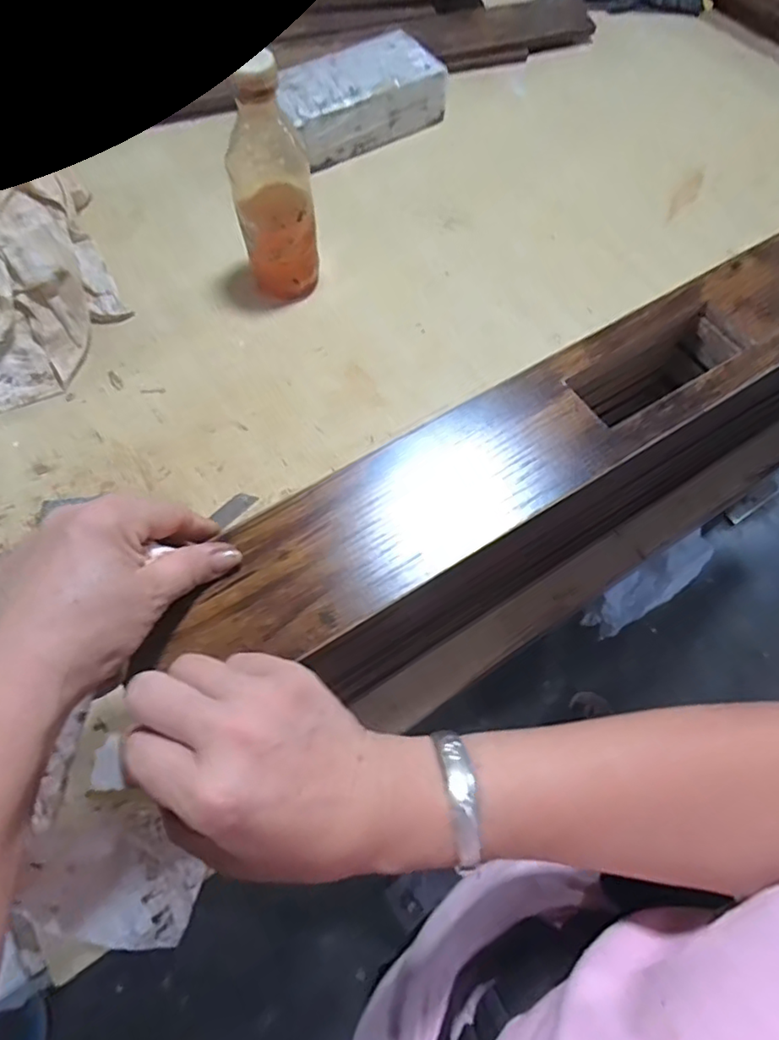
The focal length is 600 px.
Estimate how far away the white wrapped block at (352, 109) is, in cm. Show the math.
Opposite edges: (292, 125), (444, 66)
Actual span ≈ 19.5 cm
Span in the image = √((444 - 292)² + (125 - 66)²) = 163 px
Depth = focal length × actual span / span in the image = 600 × 19.5 / 163 = 71.8 cm
